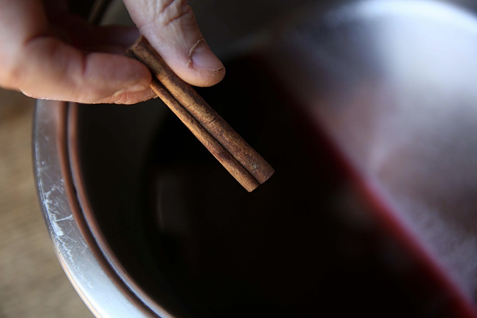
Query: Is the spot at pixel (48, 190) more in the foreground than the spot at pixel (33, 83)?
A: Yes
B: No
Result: B
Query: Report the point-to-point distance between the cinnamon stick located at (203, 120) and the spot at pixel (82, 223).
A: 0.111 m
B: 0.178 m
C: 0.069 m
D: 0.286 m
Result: C
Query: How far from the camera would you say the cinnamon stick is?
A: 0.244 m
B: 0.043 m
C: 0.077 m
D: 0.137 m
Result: A
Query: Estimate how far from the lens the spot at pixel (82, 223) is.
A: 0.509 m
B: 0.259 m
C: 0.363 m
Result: B
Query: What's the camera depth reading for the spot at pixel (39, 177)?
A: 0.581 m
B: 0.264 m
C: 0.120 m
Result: B
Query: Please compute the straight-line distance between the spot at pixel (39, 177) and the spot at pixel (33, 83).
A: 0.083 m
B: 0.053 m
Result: B
